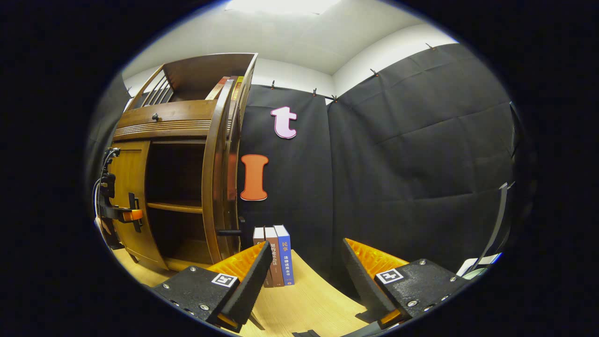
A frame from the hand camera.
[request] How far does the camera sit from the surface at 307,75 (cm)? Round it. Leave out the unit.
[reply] 199
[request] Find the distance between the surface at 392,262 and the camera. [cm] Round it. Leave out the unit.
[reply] 8
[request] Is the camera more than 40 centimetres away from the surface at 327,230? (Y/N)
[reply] Y.
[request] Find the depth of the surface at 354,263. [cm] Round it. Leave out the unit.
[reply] 9
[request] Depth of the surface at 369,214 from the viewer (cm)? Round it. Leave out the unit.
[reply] 78
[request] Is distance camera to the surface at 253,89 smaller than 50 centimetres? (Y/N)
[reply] N.
